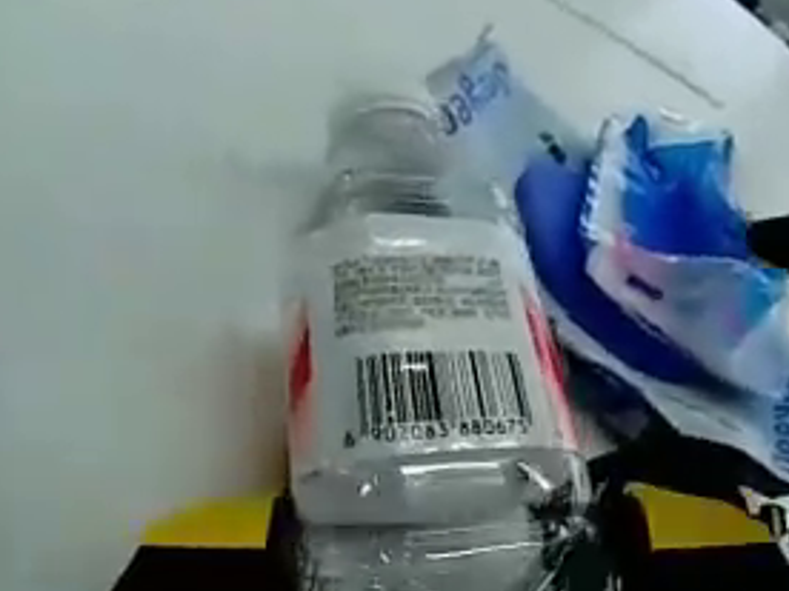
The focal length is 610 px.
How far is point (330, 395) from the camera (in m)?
0.099
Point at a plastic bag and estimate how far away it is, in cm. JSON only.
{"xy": [661, 221], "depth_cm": 23.9}
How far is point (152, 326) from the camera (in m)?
0.135
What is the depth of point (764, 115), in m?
0.554
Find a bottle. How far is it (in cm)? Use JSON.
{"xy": [427, 392], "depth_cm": 9.7}
